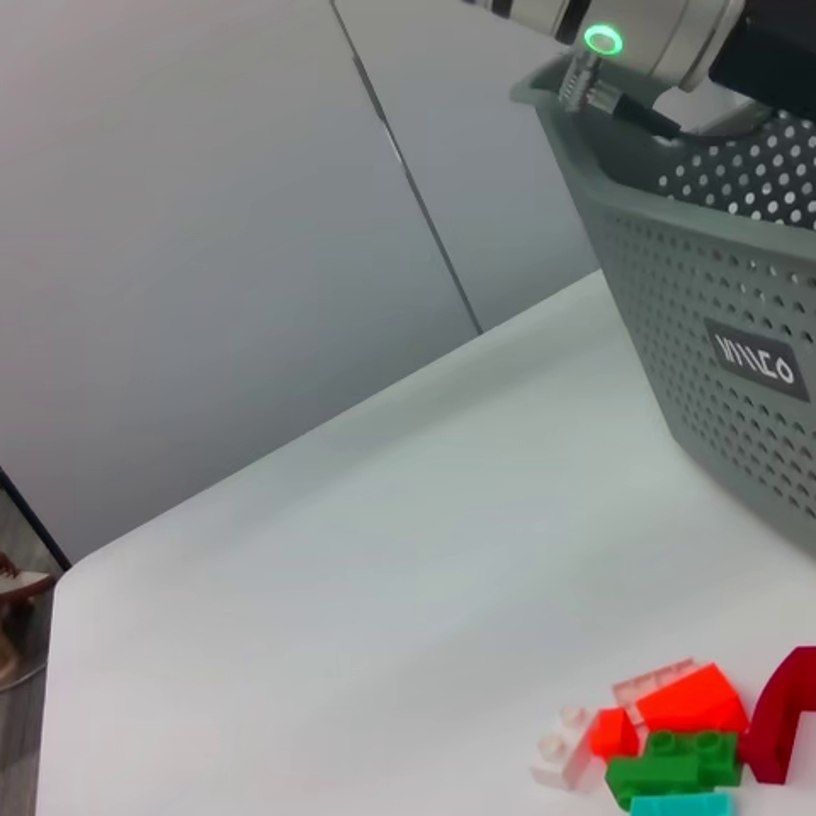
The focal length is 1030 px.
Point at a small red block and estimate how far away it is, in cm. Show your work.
Location: (614, 738)
Endpoints: (614, 709), (614, 757)
Span in the image = 757 - 709 = 48 px
Physical span ~ 1.6 cm
Depth = focal length * physical span / span in the image = 1030 * 1.6 / 48 = 34.3 cm
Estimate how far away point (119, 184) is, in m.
0.757
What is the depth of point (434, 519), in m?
0.563
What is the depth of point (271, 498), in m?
0.680
